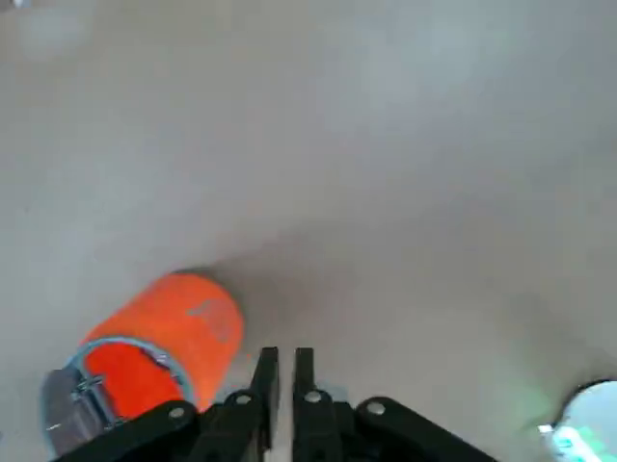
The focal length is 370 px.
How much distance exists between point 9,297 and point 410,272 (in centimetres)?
68.4

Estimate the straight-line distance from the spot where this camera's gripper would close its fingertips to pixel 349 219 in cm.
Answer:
45.0

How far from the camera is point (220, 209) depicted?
59.5cm

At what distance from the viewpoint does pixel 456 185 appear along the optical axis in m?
0.580

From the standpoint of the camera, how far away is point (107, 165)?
580 mm

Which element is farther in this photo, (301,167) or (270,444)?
(301,167)

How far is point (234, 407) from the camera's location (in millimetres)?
105

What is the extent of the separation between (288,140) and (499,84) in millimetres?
324

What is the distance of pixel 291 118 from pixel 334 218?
0.165 meters

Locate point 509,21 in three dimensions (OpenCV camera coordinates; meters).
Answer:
(0.287, -0.304, 0.532)

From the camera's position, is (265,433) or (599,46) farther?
(599,46)

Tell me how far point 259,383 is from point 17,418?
841 millimetres

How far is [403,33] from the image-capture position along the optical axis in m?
0.535

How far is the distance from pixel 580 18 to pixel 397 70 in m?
0.266

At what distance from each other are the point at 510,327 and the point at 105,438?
0.673m

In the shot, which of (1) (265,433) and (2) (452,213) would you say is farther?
(2) (452,213)

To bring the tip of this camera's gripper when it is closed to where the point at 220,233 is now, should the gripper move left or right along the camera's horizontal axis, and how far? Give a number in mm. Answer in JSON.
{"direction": "left", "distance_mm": 136}

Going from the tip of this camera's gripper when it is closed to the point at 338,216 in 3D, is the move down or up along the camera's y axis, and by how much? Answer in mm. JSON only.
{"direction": "up", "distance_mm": 81}

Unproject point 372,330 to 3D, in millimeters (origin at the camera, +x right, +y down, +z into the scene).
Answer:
(107, 167, 635)

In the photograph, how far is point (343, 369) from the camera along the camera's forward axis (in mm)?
654

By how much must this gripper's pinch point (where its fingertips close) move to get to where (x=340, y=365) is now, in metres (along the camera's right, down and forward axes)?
(0.063, 0.178, 0.497)

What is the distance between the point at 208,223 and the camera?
60.0cm

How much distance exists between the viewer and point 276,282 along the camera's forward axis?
2.031 feet

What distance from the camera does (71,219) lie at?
60.1cm

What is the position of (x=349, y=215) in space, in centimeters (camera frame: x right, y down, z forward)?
(6.3, -2.8, 59.2)
